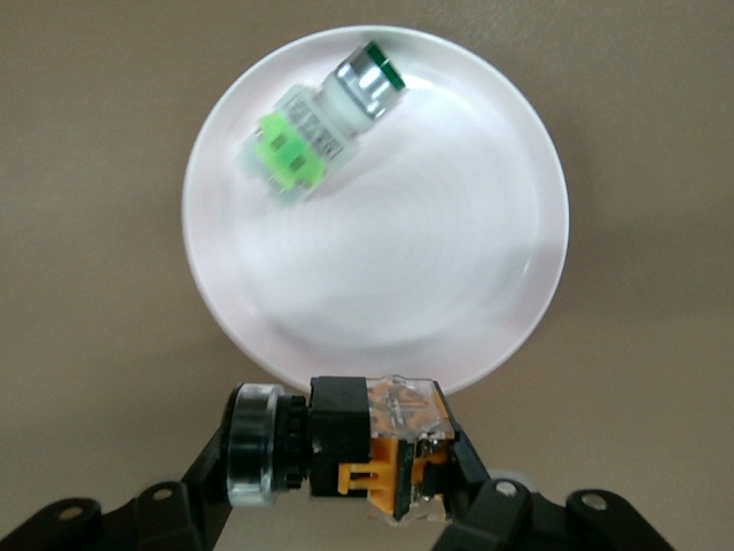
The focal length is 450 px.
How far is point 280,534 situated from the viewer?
322 millimetres

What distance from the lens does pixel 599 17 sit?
0.19 meters

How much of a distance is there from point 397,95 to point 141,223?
0.517 ft

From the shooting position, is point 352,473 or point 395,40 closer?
point 352,473

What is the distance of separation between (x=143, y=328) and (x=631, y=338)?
28.2 cm

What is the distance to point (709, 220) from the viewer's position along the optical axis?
21.1cm

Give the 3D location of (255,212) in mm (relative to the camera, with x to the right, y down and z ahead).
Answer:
(-60, -33, 231)

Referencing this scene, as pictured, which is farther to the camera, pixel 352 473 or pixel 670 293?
pixel 670 293

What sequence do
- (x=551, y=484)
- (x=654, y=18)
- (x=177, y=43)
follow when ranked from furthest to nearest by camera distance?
(x=551, y=484) > (x=177, y=43) > (x=654, y=18)

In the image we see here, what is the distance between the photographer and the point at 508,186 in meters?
0.21

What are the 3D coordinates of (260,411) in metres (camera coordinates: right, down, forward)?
(-0.032, 0.039, 0.129)

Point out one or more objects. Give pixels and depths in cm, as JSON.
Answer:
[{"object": "orange switch", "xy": [361, 450], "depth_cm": 12.2}]

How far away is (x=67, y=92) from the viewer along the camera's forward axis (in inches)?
8.83

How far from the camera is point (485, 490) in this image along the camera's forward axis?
0.355 ft

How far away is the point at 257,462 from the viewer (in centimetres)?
12.3

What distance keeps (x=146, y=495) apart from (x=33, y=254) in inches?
8.65

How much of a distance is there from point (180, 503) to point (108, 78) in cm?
20.9

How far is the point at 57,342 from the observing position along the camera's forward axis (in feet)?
0.93
